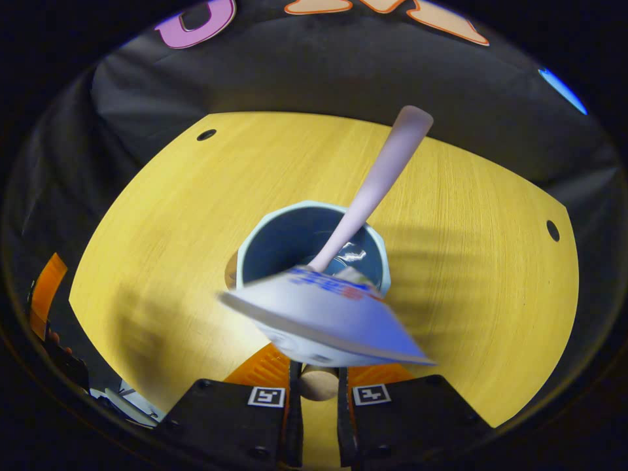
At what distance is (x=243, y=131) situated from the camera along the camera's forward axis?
16.55 inches

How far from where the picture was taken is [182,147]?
0.433m

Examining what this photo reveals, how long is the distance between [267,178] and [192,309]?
0.801 ft

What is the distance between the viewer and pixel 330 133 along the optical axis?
0.378 metres

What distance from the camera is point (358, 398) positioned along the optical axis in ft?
0.184

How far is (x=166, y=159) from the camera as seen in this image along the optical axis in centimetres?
41.4

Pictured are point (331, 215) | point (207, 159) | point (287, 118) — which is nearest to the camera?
point (331, 215)

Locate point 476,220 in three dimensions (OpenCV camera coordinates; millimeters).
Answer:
(241, -27, 242)

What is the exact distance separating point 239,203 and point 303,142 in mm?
185

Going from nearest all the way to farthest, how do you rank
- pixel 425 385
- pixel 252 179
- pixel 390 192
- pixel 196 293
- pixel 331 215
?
pixel 425 385 < pixel 331 215 < pixel 196 293 < pixel 390 192 < pixel 252 179

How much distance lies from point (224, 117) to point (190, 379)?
0.701m

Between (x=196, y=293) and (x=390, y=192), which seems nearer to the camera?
(x=196, y=293)

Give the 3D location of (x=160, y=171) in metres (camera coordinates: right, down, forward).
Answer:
(-0.375, -0.181, 0.389)

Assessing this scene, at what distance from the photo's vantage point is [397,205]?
27.0 cm

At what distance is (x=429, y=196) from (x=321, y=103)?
33.3 centimetres

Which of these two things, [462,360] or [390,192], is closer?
[462,360]

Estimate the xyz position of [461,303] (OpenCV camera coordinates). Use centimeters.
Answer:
(17.2, 9.0, 18.9)

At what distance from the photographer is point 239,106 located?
0.459 meters

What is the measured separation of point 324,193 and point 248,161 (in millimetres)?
172

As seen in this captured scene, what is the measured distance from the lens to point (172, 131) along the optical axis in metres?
0.521

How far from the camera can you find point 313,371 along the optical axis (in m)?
0.083

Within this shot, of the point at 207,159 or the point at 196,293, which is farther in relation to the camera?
the point at 207,159

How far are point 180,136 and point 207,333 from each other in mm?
628
